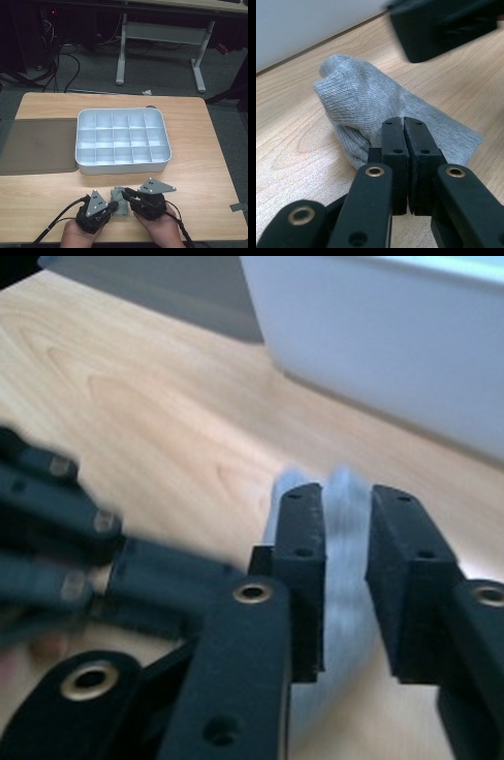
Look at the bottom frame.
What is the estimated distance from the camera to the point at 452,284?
136mm

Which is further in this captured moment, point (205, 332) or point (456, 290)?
point (205, 332)

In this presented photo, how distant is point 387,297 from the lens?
0.519 feet

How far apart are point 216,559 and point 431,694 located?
7.6 cm

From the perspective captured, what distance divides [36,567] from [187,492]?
0.098 metres

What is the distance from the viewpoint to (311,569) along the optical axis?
0.072 metres

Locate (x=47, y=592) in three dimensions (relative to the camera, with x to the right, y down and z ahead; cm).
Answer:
(-4.7, 2.0, 11.3)

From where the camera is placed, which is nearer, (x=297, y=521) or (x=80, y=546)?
(x=297, y=521)

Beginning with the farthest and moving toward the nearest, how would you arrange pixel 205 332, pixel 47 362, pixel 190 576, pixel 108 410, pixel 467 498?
pixel 47 362 > pixel 205 332 > pixel 108 410 > pixel 467 498 > pixel 190 576

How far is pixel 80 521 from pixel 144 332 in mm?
216

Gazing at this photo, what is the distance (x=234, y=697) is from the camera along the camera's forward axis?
4.8 centimetres

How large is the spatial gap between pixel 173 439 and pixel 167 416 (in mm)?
20

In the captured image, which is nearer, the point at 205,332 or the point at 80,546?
the point at 80,546

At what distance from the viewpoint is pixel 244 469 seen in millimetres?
210

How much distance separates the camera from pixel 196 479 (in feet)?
0.700

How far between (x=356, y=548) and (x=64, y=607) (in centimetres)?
9.7

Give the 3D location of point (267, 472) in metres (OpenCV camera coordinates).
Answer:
(0.008, -0.015, 0.205)

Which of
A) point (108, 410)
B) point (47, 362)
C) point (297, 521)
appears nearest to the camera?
point (297, 521)

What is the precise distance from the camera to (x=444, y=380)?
0.540 feet

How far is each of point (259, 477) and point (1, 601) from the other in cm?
11.7

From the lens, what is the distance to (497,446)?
16.6 cm

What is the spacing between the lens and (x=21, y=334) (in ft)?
1.139

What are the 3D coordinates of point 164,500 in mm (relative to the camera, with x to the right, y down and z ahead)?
(-38, -3, 210)
